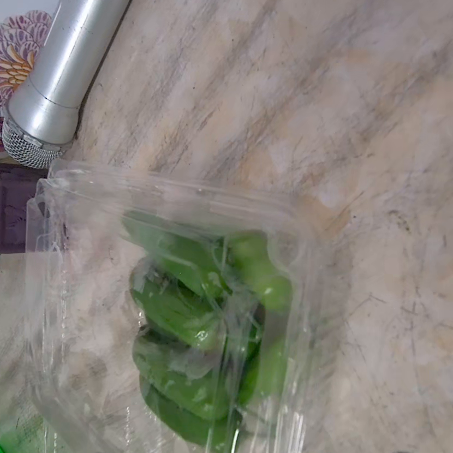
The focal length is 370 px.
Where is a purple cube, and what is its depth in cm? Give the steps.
Position in the image: (5, 183)
Endpoints: (2, 253), (11, 164)
Size in pixels = √((11 - 2)² + (253 - 164)²) = 89 px
True size ≈ 6.6 cm
Distance = focal length · true size / size in pixels = 370 · 6.6 / 89 = 27.4 cm
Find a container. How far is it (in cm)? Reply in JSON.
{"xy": [176, 331], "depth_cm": 17.9}
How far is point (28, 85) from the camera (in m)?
0.252
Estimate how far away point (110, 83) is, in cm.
26.2
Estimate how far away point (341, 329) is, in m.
0.161
